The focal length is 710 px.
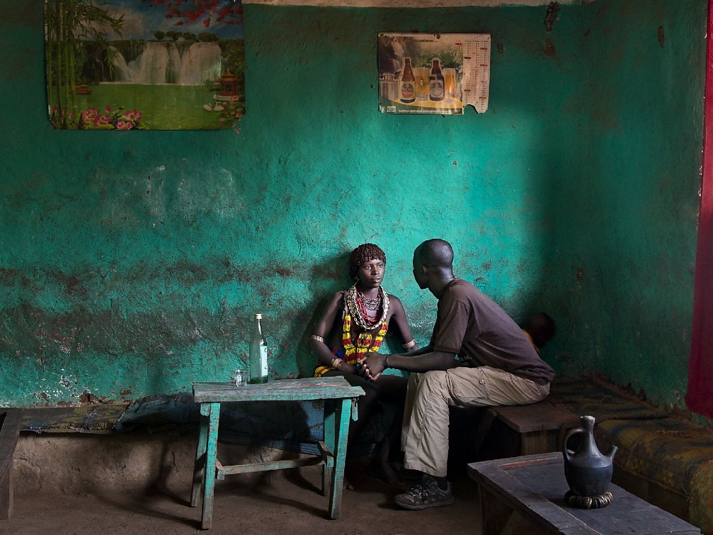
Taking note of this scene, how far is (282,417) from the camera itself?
13.4 ft

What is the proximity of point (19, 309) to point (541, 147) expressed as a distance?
11.0 ft

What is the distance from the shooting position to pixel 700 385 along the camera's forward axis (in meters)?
3.38

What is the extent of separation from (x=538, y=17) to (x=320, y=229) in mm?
1914

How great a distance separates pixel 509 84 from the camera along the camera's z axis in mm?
4508

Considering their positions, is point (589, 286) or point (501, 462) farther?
point (589, 286)

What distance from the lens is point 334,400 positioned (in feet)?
13.0

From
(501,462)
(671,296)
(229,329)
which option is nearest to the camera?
(501,462)

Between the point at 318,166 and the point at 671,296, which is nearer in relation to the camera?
the point at 671,296

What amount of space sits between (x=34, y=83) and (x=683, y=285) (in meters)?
3.72

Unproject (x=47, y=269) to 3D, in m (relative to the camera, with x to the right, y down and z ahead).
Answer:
(-1.82, 0.01, 4.14)

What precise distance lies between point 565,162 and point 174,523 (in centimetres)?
317

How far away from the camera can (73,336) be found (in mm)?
4168

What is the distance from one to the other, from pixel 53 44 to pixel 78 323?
1615 millimetres

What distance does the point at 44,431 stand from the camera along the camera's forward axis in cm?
381

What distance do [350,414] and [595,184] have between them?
6.86 feet

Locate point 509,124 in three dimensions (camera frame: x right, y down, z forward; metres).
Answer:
(0.97, -0.90, 4.52)

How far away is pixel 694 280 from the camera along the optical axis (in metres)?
3.48

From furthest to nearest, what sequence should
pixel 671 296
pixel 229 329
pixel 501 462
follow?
1. pixel 229 329
2. pixel 671 296
3. pixel 501 462

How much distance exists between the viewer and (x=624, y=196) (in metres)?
4.09

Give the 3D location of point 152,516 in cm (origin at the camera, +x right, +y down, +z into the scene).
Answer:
(-104, 127, 355)

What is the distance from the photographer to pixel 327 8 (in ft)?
14.2
